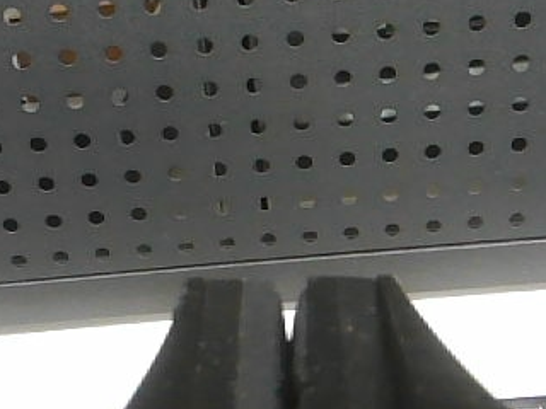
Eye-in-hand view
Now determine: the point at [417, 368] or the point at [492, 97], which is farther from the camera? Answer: the point at [492, 97]
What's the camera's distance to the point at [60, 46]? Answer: 0.294 metres
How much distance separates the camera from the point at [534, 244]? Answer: 0.333 metres
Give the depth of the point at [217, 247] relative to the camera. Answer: 0.333 metres
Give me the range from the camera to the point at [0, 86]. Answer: 0.300 metres
